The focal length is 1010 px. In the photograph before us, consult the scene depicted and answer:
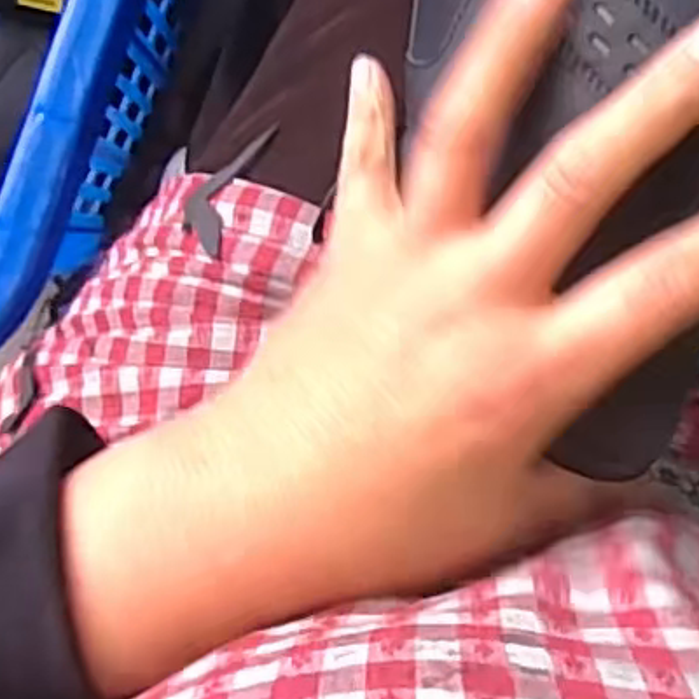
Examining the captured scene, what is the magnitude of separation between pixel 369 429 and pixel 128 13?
0.283m

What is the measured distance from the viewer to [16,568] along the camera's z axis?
24.3cm

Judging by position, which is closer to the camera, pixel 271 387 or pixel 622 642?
pixel 622 642

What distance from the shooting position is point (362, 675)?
0.639 feet

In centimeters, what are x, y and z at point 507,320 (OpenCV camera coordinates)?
(3.9, -0.7, 24.8)

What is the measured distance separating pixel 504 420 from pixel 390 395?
29mm

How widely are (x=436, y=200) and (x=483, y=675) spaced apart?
0.120 meters

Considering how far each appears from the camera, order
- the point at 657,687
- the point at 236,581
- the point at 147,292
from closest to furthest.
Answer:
the point at 657,687 < the point at 236,581 < the point at 147,292

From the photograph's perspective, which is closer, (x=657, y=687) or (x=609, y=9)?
(x=657, y=687)

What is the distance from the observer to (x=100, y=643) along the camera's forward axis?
0.243 meters

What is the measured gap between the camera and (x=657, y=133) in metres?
0.239

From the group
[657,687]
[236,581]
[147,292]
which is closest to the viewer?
[657,687]

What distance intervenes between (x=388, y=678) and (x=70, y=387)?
9.56 inches

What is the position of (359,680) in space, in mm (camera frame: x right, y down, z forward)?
(2, 62, 194)

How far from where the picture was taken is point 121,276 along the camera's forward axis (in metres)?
0.413

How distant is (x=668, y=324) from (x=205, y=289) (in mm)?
197

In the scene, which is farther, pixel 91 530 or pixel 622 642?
pixel 91 530

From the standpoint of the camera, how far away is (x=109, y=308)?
411 mm

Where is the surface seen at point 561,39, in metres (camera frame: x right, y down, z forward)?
(0.056, -0.082, 0.261)

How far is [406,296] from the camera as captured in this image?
0.257 m

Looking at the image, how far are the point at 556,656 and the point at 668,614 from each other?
41mm

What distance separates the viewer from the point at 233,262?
38.2 cm

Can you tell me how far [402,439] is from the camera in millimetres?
246
